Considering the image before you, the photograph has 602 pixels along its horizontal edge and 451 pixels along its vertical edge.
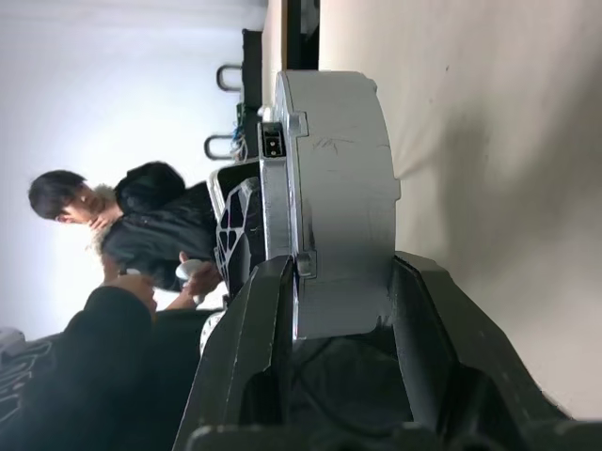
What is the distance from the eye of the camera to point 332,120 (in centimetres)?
9.9

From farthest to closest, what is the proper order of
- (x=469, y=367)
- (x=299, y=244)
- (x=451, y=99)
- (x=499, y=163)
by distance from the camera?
1. (x=451, y=99)
2. (x=499, y=163)
3. (x=299, y=244)
4. (x=469, y=367)

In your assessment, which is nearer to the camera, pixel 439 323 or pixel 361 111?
pixel 439 323

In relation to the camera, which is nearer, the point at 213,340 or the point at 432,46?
the point at 213,340

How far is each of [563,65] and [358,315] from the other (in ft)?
0.40

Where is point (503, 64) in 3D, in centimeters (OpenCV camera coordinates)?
(9.5, -7.5, 16.8)

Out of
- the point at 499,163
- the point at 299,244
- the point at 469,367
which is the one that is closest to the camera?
the point at 469,367

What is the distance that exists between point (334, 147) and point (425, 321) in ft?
0.16

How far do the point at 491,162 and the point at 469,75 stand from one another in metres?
0.05

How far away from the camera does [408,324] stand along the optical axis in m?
0.08

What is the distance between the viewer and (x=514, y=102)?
6.35 inches

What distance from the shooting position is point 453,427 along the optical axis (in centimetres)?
6.5

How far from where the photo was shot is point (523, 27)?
6.14 inches

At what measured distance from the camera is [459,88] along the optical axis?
0.674 ft

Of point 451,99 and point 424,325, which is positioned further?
point 451,99

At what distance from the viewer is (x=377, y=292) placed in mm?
101

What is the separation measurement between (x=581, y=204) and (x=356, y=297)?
0.09 metres

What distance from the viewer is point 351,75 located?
11.2cm

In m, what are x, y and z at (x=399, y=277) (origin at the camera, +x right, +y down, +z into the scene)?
(0.025, 0.012, 0.092)

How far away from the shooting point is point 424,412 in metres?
0.07

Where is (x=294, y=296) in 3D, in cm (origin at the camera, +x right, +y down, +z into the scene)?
(0.0, 1.8, 10.0)
